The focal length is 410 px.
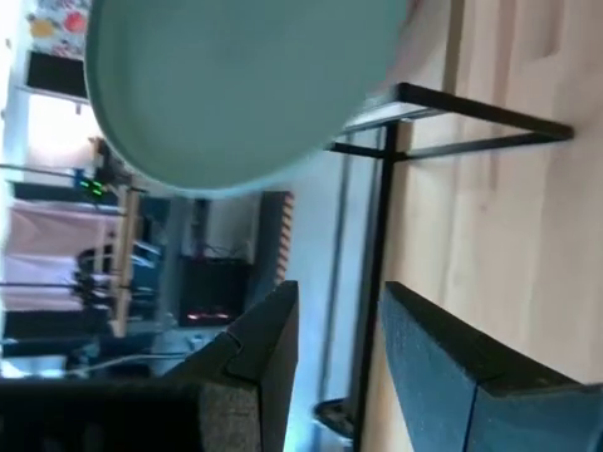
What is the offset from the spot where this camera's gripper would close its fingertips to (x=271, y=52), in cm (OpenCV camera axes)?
(-2.7, -11.1, 10.5)

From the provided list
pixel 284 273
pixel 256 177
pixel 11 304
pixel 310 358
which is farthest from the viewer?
pixel 11 304

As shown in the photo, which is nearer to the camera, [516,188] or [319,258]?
[516,188]

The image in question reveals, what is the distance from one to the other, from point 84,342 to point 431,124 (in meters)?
3.58

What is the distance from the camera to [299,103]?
201 mm

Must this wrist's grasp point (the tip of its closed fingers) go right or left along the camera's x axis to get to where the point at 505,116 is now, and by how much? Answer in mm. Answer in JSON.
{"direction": "right", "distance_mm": 125}

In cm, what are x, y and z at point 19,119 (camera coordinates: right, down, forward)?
(-271.3, -102.2, 392.5)

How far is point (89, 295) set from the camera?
3.33m

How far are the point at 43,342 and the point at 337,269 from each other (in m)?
2.52

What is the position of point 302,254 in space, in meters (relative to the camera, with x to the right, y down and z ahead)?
(0.004, 0.167, 2.407)

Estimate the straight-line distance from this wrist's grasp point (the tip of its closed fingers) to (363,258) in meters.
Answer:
0.40

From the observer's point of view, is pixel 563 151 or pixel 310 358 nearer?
pixel 563 151

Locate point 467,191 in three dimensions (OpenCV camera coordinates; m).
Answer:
(0.163, -0.034, 0.395)

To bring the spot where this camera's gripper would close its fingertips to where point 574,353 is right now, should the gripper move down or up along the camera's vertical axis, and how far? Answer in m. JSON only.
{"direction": "down", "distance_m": 0.075}

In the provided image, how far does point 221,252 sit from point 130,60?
9.803 ft

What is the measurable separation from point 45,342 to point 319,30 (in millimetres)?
3698

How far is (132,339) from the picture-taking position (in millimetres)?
3484

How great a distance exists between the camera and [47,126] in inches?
157.60

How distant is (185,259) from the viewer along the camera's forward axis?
287.9cm

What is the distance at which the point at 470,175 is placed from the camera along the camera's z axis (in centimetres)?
39.4

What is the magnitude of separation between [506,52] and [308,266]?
201.2 cm

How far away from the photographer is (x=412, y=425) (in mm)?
82

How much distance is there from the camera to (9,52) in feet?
12.99

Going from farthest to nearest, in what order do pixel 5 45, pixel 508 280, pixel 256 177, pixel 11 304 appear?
pixel 5 45 > pixel 11 304 > pixel 508 280 > pixel 256 177

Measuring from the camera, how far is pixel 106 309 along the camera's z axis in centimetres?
316.4

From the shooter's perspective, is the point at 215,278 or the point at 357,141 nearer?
the point at 357,141

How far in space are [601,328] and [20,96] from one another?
4922 millimetres
